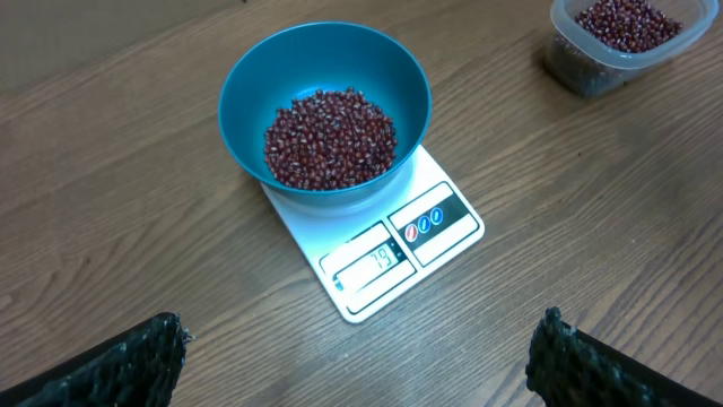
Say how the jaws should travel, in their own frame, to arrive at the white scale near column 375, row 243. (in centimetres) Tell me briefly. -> It's 1.2cm right, 10.3cm down and 20.8cm forward.
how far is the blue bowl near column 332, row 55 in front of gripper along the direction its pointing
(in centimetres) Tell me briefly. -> 30.1cm ahead.
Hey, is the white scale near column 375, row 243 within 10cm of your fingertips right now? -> No.
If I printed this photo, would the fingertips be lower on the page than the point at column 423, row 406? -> No.
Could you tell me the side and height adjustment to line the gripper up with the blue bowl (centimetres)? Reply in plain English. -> Needs 2.8cm left and 4.6cm up to point at the blue bowl.
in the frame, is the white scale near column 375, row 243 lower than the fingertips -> No.
